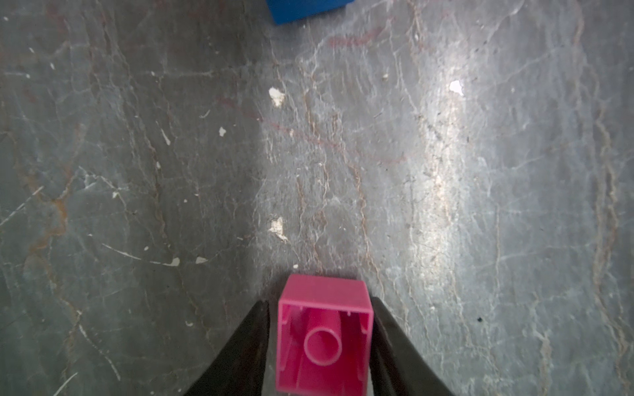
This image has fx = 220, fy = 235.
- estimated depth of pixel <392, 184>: 9.1 cm.
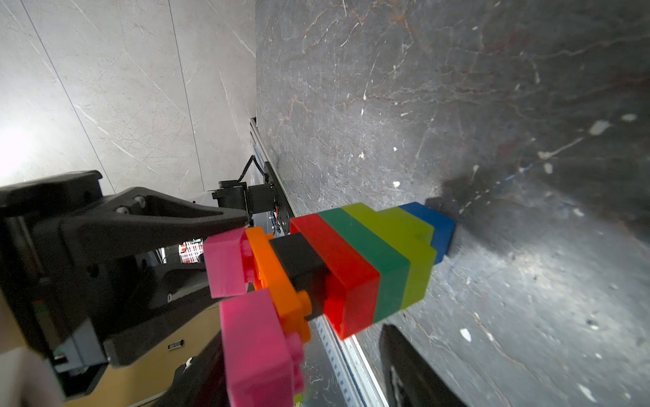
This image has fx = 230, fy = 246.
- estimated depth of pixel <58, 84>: 51.6 cm.
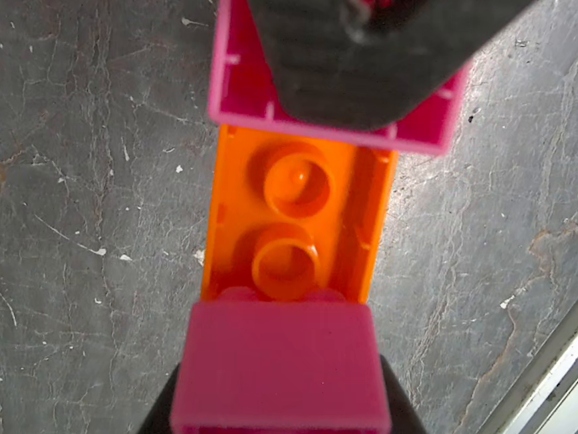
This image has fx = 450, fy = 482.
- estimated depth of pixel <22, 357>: 25.9 cm.
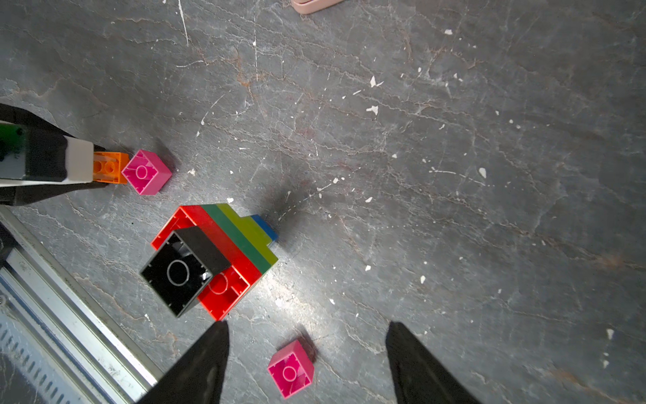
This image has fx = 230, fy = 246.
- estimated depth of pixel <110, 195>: 26.1 cm.
